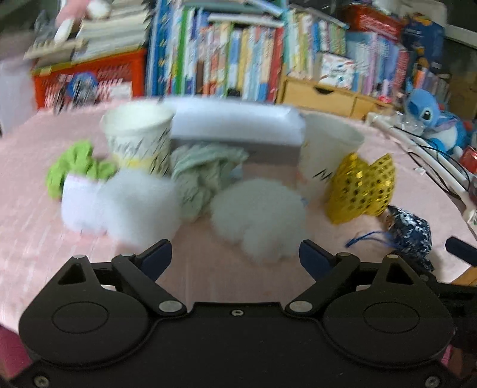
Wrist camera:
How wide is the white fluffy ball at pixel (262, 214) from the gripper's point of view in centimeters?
about 8.2 centimeters
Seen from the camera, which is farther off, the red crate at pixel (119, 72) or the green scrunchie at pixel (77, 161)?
the red crate
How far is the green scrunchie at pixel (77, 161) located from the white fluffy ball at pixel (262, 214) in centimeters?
about 20.5 centimeters
